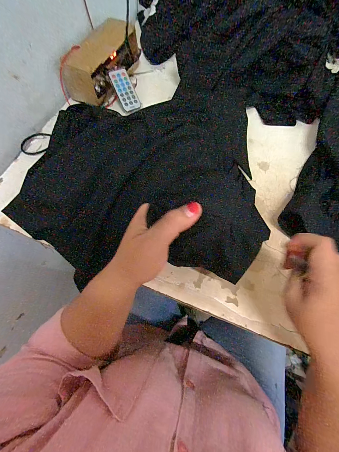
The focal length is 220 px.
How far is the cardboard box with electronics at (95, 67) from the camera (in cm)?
46.3
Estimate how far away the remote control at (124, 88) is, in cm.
45.8
